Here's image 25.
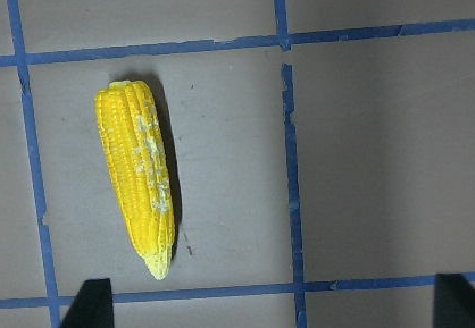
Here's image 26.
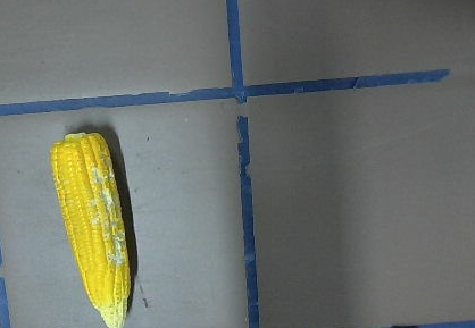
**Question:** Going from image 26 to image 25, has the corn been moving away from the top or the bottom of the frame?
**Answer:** the bottom

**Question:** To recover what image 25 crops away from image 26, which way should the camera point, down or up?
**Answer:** up

